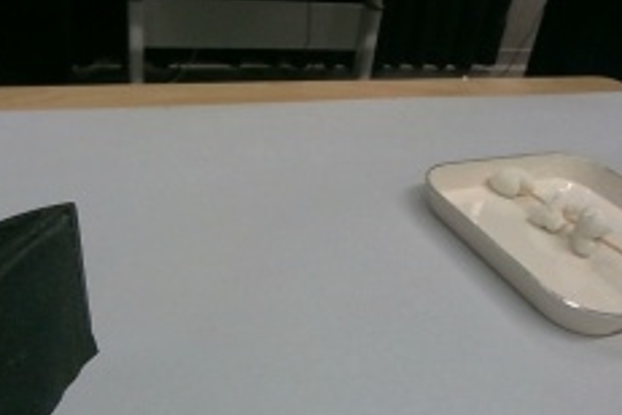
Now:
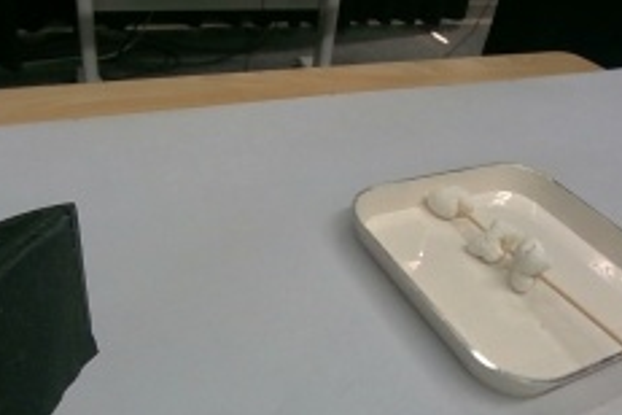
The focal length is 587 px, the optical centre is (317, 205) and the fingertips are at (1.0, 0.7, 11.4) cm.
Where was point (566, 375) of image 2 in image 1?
out of view
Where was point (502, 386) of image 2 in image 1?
[578, 325]
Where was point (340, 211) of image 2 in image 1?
[410, 186]
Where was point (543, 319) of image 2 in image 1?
[606, 278]
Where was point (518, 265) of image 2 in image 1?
[581, 230]
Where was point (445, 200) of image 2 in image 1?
[508, 179]
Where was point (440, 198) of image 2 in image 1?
[503, 177]
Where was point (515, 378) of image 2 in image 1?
[594, 314]
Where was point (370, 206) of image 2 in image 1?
[440, 180]
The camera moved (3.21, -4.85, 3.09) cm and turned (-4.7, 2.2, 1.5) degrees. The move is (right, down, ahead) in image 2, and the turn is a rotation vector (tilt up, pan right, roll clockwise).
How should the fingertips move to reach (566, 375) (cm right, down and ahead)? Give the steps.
Same point in image 1: out of view, so can't triangulate
Depth by eye: about 24.6 cm
Right of the camera = (x - centre x) * depth / focal length = (566 - 317) * 24.6 / 587 = 10.4 cm
Down from the camera = (y - centre y) * depth / focal length = (375 - 205) * 24.6 / 587 = 7.1 cm
Offset = (right, down, depth) - fingertips = (10.4, 7.1, 24.6) - (1.0, 0.7, 11.4) = (9.4, 6.4, 13.2) cm
Between the fingers? no
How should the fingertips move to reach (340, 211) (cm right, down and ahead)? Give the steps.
Same point in image 1: (410, 186)
Lens distortion: small
Corrected for the turn = (410, 186) rotated by (4.7, -2.2, -1.5) degrees = (386, 136)
Parallax in y = 136 - 211 = -75 px
Pixels from centre = 136 - 205 = -69 px
Depth = (focal length * move down - pixels from centre * move ahead) / parallax = (587 * (-4.85) - (-69) * 3.09) / (-75) = (-2846.95 - (-213.21)) / (-75) = -2633.74 / (-75) = 35.1 cm
Right of the camera = (x - centre x) * depth / focal length = (340 - 317) * 35.1 / 587 = 1.4 cm
Down from the camera = (y - centre y) * depth / focal length = (211 - 205) * 35.1 / 587 = 0.4 cm
Offset = (right, down, depth) - fingertips = (1.4, 0.4, 35.1) - (1.0, 0.7, 11.4) = (0.4, -0.3, 23.7) cm
Between the fingers? no
